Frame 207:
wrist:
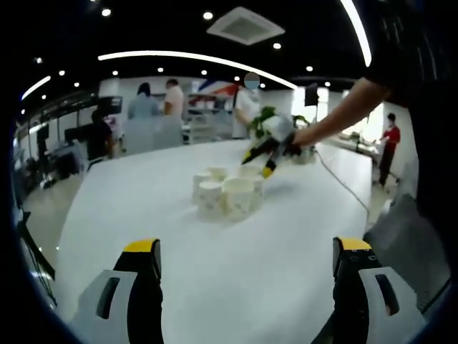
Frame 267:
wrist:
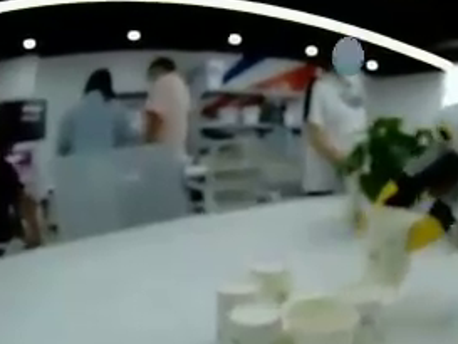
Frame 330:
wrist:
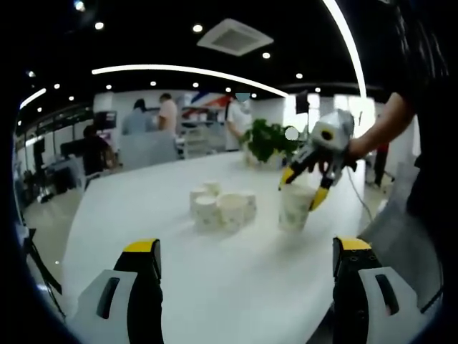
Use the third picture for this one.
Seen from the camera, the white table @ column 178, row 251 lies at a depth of 30.2 cm.
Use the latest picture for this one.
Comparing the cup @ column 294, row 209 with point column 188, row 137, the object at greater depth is point column 188, row 137.
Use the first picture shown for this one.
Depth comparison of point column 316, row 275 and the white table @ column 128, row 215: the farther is the white table @ column 128, row 215.
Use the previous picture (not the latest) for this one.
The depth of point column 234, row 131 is 550.6 cm.
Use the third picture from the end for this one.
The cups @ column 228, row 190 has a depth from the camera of 34.8 cm.
